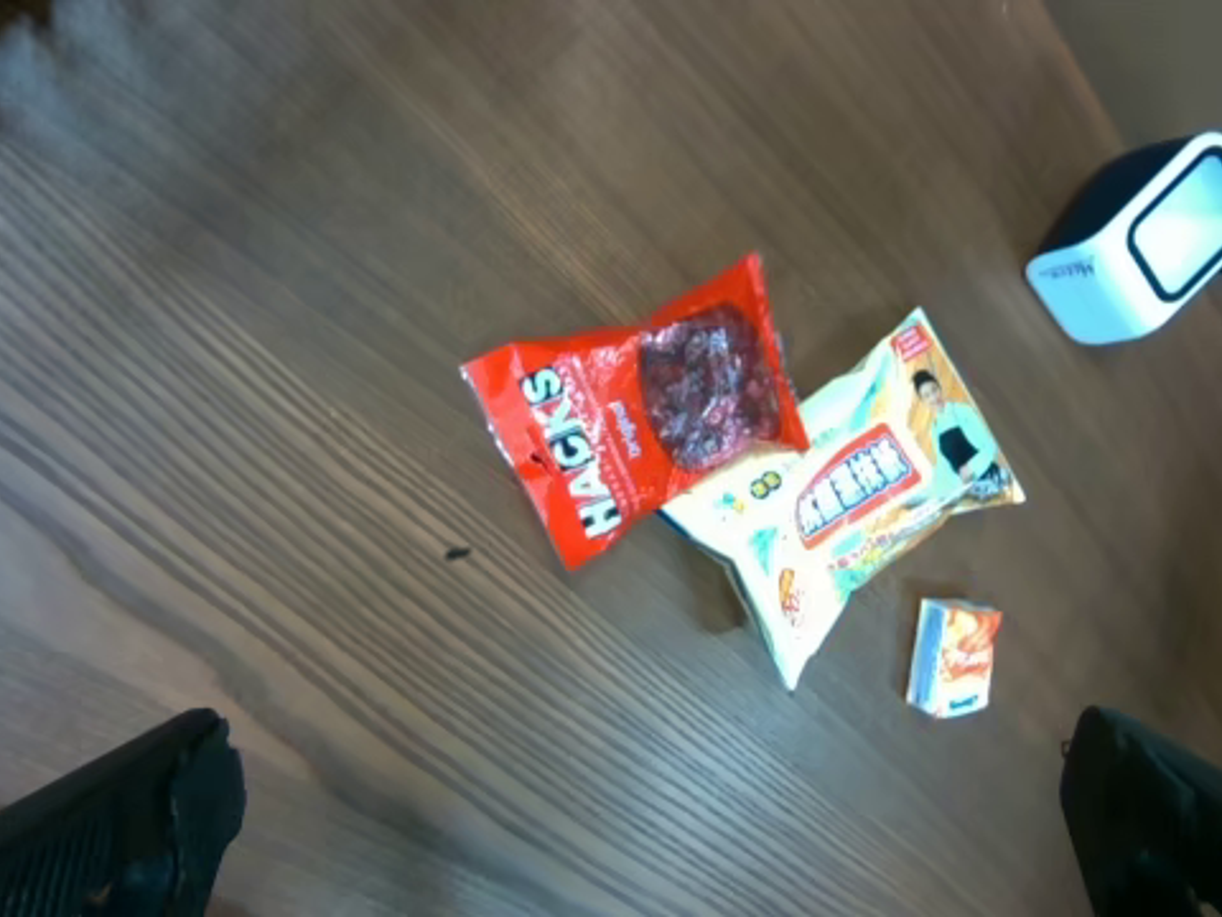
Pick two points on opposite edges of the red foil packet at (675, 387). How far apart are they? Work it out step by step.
True size ≈ 15.4 cm
Endpoints: (515, 468), (777, 337)
Apparent size = √((777 - 515)² + (468 - 337)²) = 293 px
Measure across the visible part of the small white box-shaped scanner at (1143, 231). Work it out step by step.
True size ≈ 10.3 cm
Endpoints: (1093, 178), (1198, 289)
Apparent size = √((1198 - 1093)² + (289 - 178)²) = 153 px
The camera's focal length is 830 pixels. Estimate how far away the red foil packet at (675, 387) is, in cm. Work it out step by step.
Distance = focal length · true size / apparent size = 830 · 15.4 / 293 = 43.6 cm
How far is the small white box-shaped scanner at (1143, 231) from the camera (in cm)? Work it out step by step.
Distance = focal length · true size / apparent size = 830 · 10.3 / 153 = 55.9 cm
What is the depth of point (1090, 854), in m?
0.090
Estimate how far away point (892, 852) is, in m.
0.563
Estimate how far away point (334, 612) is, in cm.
38.8
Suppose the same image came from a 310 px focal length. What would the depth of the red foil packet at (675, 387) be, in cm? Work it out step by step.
Distance = focal length · true size / apparent size = 310 · 15.4 / 293 = 16.3 cm
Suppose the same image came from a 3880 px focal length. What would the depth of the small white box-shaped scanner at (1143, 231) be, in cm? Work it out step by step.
Distance = focal length · true size / apparent size = 3880 · 10.3 / 153 = 261.2 cm
